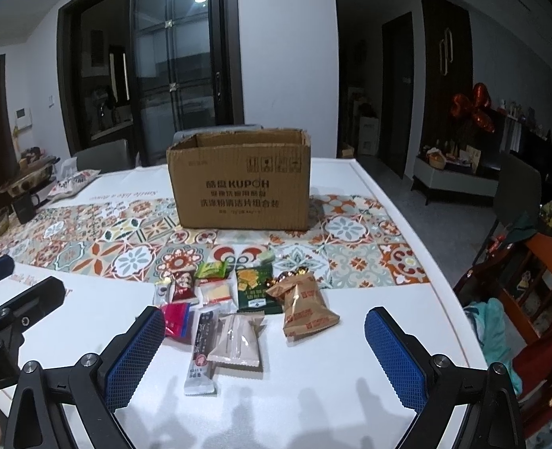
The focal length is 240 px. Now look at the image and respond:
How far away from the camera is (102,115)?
93.78 inches

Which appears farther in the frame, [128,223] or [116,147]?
[116,147]

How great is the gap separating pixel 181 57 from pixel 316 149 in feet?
3.757

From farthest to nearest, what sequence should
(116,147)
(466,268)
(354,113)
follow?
(354,113), (466,268), (116,147)

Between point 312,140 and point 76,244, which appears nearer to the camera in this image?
point 76,244

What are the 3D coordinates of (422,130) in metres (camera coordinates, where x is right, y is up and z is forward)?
(1.548, 1.003, 2.119)

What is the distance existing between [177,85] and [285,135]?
1.422 m

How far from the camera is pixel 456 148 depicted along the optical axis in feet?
6.688

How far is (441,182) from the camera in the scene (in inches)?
77.56

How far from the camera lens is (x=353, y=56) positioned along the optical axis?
3277 millimetres

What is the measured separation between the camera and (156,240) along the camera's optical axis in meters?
0.414

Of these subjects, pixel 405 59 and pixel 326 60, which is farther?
pixel 405 59

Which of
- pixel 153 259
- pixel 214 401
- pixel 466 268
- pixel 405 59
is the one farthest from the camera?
pixel 405 59

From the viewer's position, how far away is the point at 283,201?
0.396 m

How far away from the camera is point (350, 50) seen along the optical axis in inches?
127.75

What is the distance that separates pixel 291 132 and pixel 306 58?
114.3cm

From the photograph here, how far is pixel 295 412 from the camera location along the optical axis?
17.6 centimetres

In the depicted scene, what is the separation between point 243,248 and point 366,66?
4.059 meters

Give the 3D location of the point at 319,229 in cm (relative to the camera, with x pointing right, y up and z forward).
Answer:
(7.8, -0.9, 43.5)

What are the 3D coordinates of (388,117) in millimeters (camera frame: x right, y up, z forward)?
(1598, 1512, 2965)

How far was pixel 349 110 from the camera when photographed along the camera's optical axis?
3.491m

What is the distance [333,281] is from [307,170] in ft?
0.556

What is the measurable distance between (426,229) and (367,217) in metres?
1.658
